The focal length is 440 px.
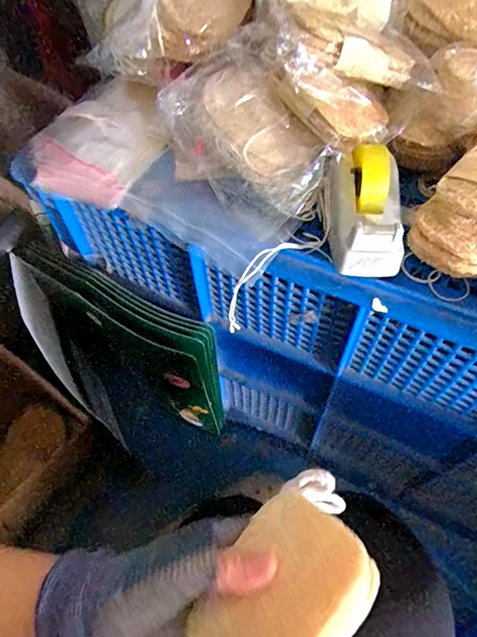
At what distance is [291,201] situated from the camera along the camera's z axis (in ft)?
1.272

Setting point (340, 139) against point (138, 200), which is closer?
point (340, 139)

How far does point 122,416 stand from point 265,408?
9.78 inches

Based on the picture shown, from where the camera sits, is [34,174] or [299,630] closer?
[299,630]

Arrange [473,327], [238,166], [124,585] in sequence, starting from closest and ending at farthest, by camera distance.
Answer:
[124,585], [473,327], [238,166]

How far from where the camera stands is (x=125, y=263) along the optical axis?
519 mm

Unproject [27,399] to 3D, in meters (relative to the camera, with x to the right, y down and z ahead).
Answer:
(-0.328, 0.125, 0.693)

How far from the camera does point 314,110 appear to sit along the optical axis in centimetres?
36.8

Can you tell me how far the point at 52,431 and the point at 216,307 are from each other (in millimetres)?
406

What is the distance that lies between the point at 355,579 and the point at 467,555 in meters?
0.586

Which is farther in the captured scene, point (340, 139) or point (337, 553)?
point (340, 139)

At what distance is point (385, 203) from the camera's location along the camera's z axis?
351 millimetres

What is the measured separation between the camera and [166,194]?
0.405m

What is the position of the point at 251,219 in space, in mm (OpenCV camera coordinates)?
(12, -87, 387)

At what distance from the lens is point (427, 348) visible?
38.4 cm

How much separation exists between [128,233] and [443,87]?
1.040ft

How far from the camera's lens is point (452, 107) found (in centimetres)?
36.9

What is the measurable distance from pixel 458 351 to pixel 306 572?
0.744 ft

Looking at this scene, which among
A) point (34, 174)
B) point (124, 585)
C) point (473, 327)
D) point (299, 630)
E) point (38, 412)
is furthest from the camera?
point (38, 412)

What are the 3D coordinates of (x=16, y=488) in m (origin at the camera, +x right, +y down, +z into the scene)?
(-0.360, 0.274, 0.724)

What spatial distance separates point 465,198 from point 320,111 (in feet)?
0.449

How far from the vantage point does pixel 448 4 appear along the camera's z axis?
41.2 cm

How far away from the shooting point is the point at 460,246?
1.097ft
